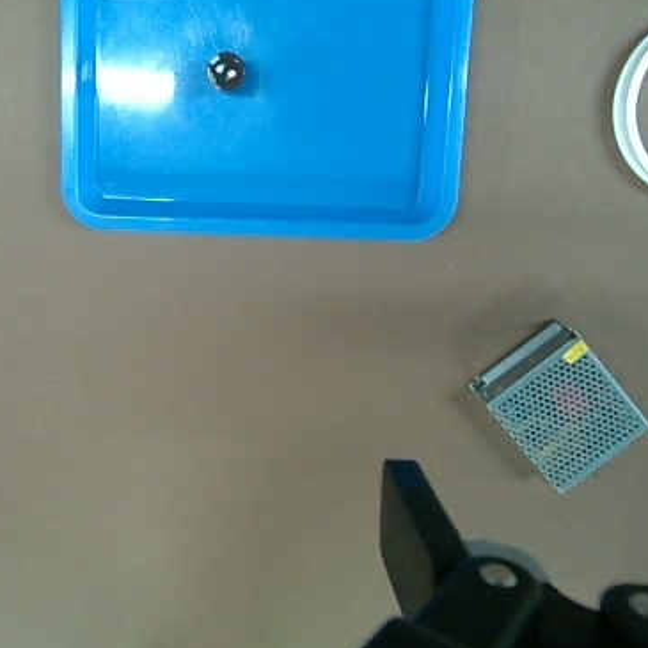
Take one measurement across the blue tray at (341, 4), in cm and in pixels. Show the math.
True size ~ 33.2 cm
Opposite edges: (62, 67), (465, 76)
Size in pixels = sqrt((465 - 62)**2 + (76 - 67)**2) = 403 px
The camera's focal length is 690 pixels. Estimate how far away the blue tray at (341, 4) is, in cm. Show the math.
Distance from the camera = focal length * true size / size in pixels = 690 * 33.2 / 403 = 56.8 cm
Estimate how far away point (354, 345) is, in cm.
62.6
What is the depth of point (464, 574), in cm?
10.6
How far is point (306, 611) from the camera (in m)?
0.668
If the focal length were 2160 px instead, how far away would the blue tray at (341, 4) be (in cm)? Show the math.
Distance from the camera = focal length * true size / size in pixels = 2160 * 33.2 / 403 = 177.9 cm
